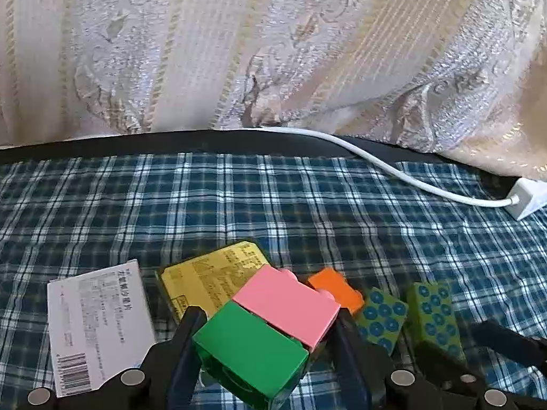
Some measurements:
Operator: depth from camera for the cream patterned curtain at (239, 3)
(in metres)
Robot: 0.228 metres.
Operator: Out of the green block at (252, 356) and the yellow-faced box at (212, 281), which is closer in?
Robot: The green block.
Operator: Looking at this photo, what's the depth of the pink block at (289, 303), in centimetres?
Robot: 10.5 centimetres.
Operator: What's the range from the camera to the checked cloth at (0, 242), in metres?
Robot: 0.205 metres.
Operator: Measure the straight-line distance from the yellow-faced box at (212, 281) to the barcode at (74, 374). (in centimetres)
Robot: 9.3 centimetres.
